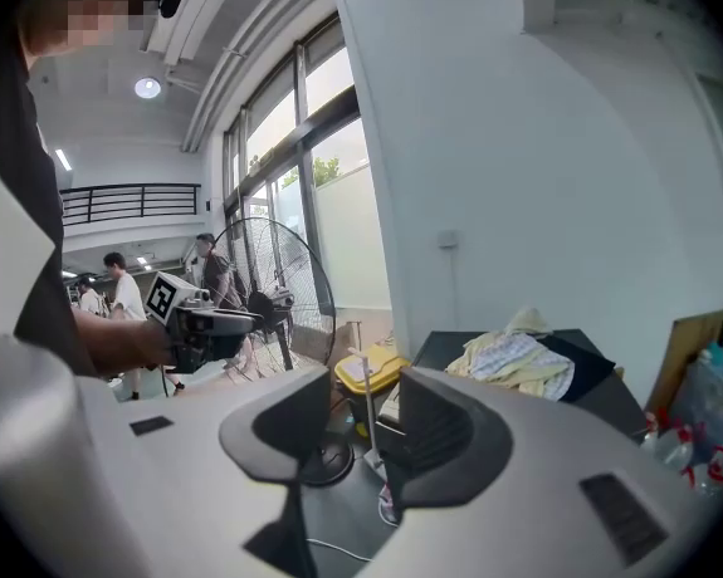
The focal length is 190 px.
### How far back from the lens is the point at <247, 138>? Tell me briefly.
8.0 feet, roughly.

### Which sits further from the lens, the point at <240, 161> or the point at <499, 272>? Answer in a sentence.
The point at <240, 161> is the farther one.

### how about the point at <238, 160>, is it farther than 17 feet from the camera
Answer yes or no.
no

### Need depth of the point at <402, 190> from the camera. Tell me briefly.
Approximately 3.2 feet.

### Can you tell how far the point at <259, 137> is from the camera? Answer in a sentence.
It's about 7.3 feet away.

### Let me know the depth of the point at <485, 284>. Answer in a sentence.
The depth is 2.8 feet.

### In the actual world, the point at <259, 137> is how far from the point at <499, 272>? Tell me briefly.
About 11.6 feet apart.

